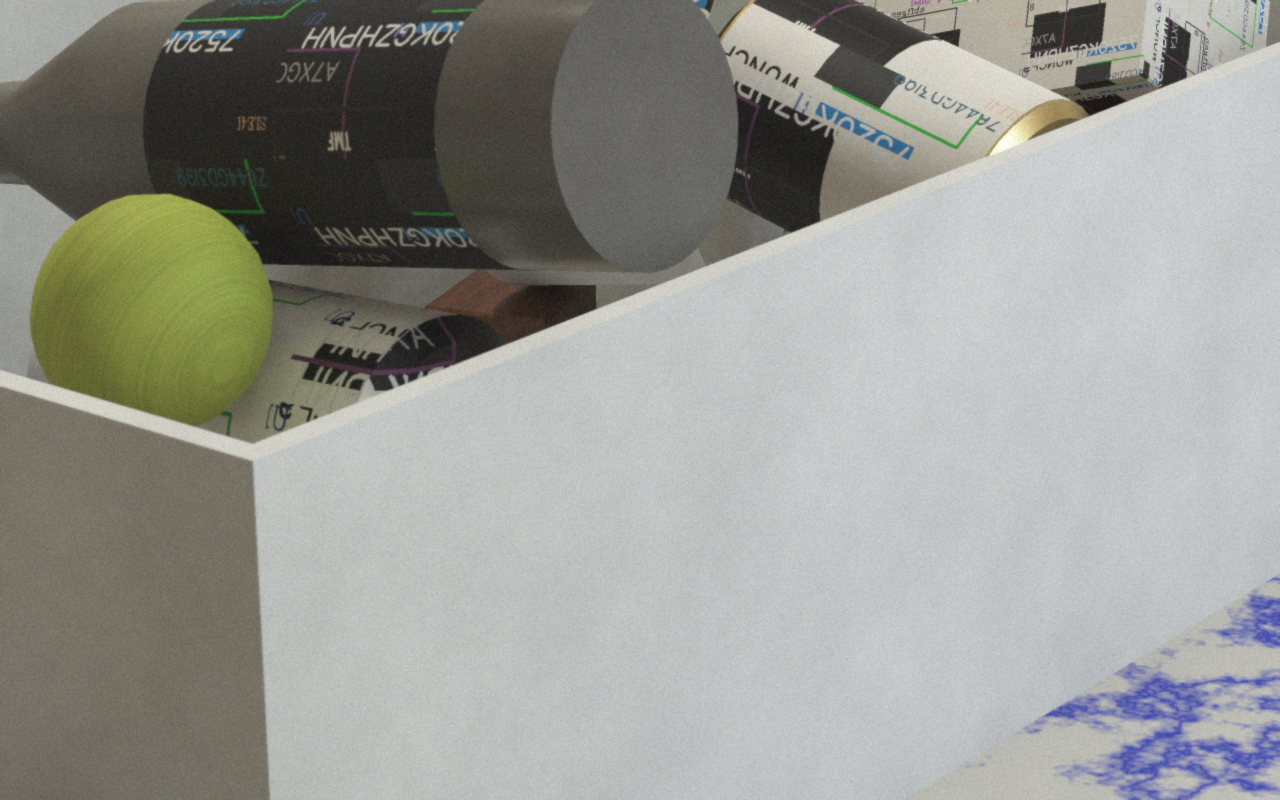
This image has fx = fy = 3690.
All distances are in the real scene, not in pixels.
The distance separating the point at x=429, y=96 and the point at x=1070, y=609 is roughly 24.7 centimetres.
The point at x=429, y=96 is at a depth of 95.3 centimetres.
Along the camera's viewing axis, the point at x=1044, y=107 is 109.3 centimetres out.
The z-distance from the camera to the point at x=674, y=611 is 90.2 centimetres.
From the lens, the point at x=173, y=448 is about 78.7 centimetres away.
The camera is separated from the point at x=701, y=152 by 97.3 centimetres.
